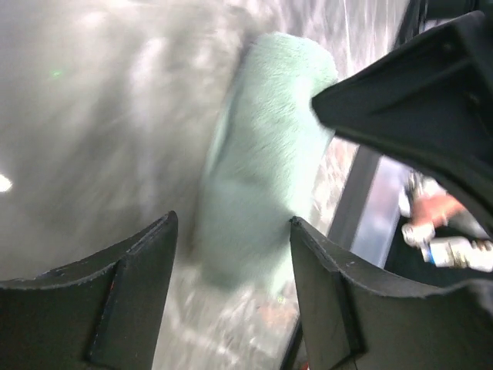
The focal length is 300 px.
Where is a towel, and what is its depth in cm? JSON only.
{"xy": [271, 142], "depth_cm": 15.6}
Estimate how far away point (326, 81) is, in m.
0.17
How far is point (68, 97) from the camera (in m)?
0.10
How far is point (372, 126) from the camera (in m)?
0.15
